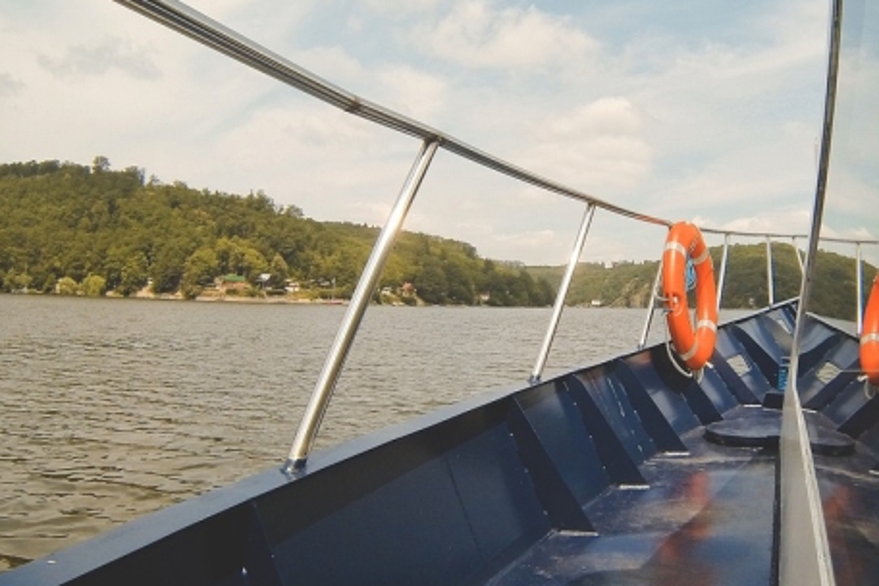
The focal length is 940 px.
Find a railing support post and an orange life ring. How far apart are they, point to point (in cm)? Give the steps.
Railing support post: at (357, 311), depth ≈ 177.9 cm
Orange life ring: at (677, 301), depth ≈ 461.9 cm
Difference across the image ≈ 94.4 cm
Depth difference = 461.9 - 177.9 = 284.0 cm
Total distance = √(difference across the image² + depth difference²) = √(94.4² + 284.0²) = 299.3 cm
